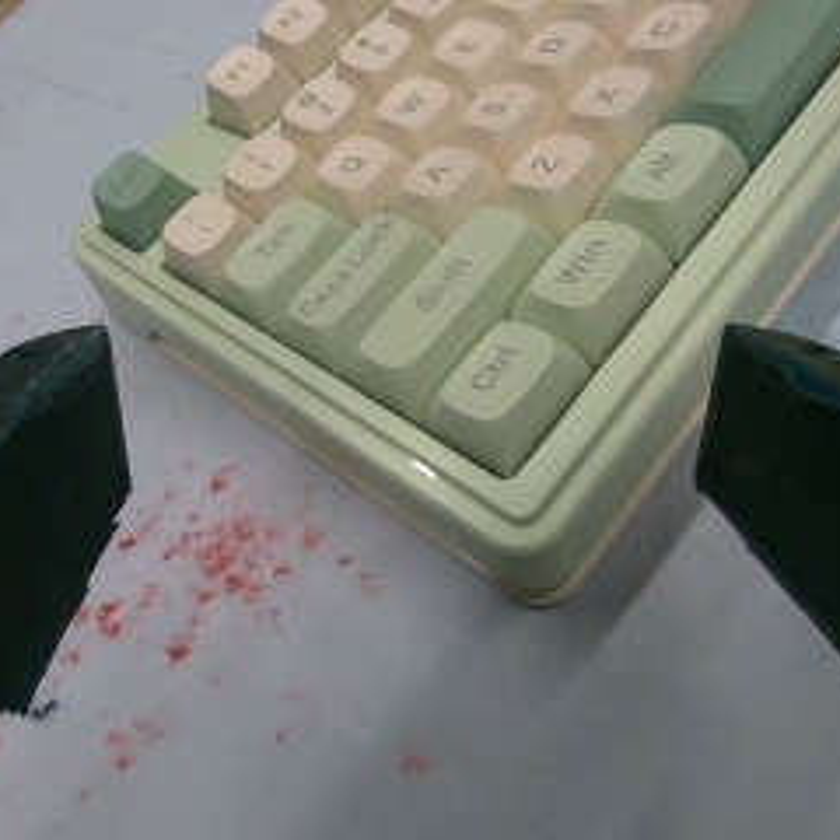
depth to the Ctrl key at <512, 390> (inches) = 4.5
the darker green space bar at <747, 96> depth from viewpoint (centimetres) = 12.8
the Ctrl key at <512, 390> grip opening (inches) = 0.7
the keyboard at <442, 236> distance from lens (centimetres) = 14.1
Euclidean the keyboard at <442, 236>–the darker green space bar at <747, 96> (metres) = 0.056
